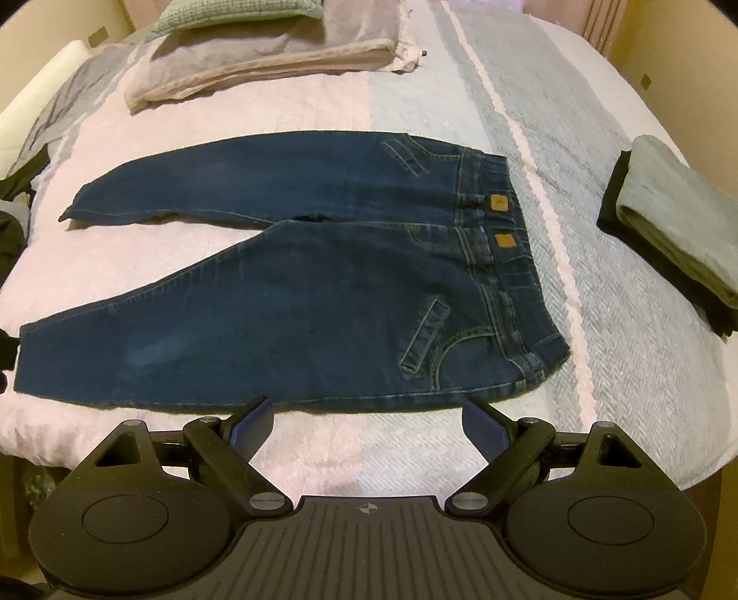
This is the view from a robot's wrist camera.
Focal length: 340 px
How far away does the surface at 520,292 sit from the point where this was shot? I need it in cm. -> It's about 41.9 cm away.
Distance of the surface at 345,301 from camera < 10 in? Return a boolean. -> false
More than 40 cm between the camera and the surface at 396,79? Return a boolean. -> true
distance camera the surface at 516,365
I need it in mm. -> It's about 387 mm away.
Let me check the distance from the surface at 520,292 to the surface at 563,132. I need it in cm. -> Somewhere around 43.0 cm.
